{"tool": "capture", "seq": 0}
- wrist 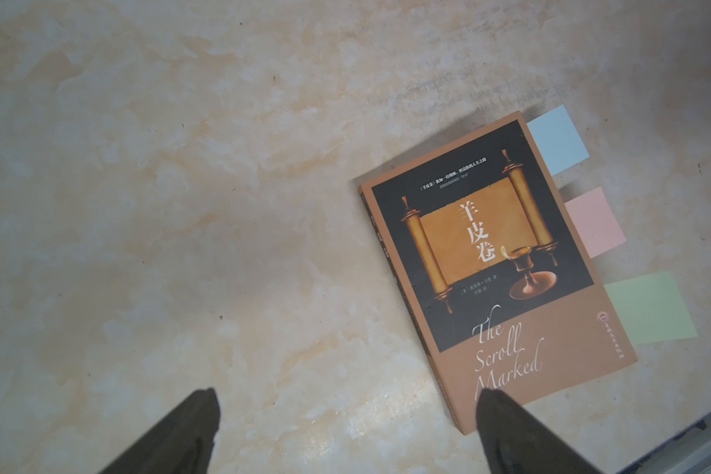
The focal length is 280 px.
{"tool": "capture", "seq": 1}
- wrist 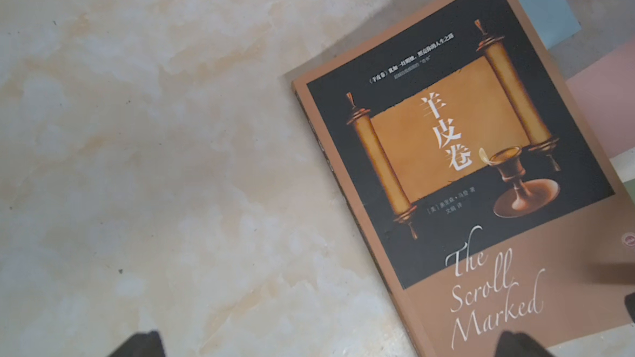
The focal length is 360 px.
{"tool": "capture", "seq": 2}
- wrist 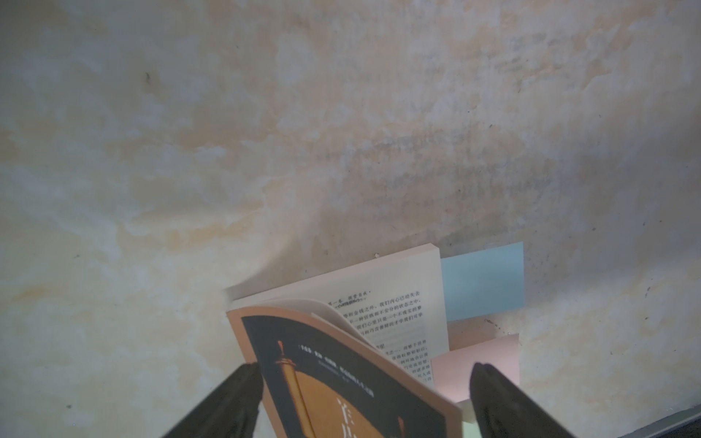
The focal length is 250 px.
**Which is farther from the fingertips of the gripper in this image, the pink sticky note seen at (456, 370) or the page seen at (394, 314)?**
pink sticky note

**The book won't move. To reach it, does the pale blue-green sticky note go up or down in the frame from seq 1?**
down

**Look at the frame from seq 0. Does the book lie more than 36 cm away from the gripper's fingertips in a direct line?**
nope

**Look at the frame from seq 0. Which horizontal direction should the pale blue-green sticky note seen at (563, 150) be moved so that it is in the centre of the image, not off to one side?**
left

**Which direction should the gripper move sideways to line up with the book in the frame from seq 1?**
right

